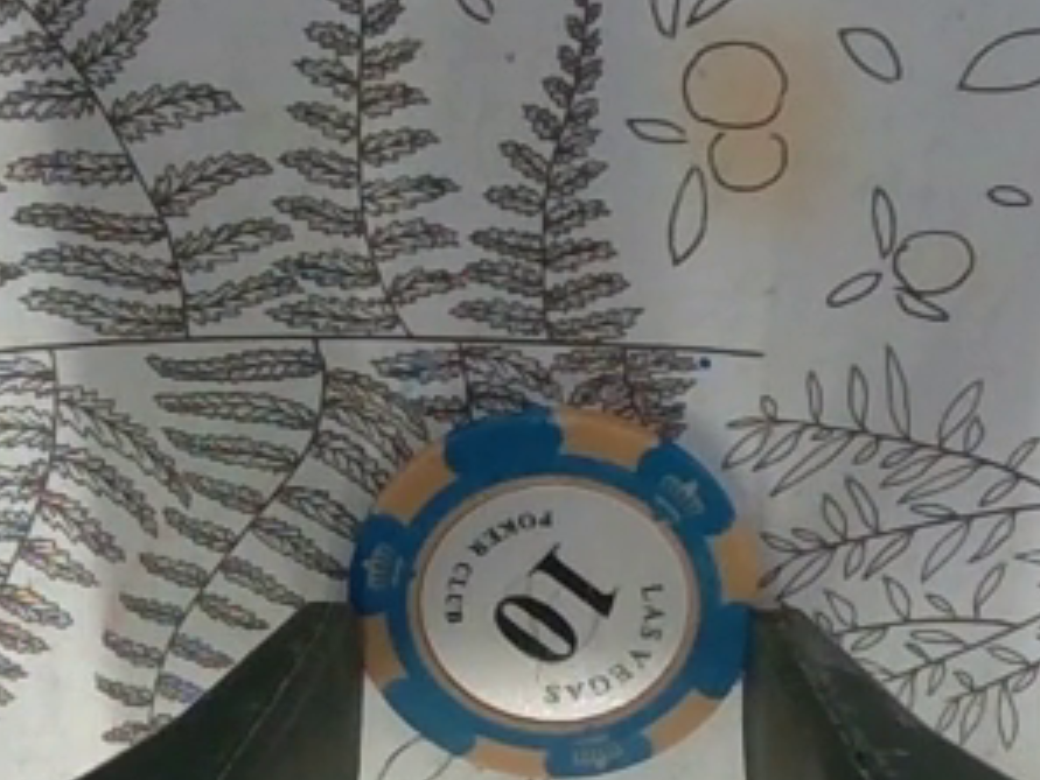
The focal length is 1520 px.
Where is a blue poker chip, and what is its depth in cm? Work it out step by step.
Position in the image: (551, 561)
Opposite edges: (351, 592), (751, 592)
Apparent size = 751 - 351 = 400 px
Real size ≈ 3.9 cm
Depth = focal length × real size / apparent size = 1520 × 3.9 / 400 = 14.8 cm
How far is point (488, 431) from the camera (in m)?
0.143
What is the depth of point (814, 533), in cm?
14.7
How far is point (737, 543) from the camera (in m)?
0.147
